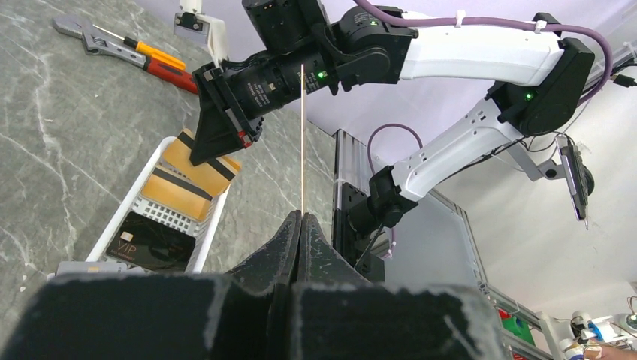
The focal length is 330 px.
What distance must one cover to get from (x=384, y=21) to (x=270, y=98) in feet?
0.474

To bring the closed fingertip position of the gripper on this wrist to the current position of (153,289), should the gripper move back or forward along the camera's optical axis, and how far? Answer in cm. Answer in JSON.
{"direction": "back", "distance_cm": 11.6}

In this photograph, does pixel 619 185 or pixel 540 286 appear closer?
pixel 619 185

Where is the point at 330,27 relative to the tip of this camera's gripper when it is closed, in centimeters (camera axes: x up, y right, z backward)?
(17.5, 1.9, -17.9)

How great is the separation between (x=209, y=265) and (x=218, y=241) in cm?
3.9

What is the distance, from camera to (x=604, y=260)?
5.417 ft

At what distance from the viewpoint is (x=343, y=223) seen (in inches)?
25.20

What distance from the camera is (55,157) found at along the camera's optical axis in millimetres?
376

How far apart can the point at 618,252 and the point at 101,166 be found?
2145 millimetres

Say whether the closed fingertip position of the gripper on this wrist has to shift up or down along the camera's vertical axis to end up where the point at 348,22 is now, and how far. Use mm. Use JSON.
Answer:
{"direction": "up", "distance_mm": 188}

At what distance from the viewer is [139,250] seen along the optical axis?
0.366 m

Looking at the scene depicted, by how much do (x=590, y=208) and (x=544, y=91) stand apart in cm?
128.2

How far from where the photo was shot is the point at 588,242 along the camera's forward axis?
1.520 metres

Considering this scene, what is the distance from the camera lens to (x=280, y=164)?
0.628m

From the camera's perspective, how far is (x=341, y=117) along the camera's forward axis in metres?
0.828

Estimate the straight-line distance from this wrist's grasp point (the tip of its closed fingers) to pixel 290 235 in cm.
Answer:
3.9

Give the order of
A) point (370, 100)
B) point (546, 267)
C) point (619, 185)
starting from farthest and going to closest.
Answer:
point (546, 267) → point (619, 185) → point (370, 100)

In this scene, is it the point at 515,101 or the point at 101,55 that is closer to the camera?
the point at 515,101

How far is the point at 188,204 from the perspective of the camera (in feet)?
1.438

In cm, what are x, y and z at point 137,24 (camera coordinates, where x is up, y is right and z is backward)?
(28.8, -32.9, -58.5)

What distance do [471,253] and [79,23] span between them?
1055 mm

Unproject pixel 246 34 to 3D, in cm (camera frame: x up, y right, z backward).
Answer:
(31.4, -15.3, -68.9)

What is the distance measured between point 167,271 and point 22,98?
275 millimetres

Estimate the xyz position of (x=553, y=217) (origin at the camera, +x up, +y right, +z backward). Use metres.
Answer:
(-0.149, 0.999, -1.362)

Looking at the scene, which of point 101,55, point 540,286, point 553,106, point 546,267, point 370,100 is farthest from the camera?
point 540,286

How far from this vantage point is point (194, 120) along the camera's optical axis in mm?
549

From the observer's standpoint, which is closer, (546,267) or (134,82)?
(134,82)
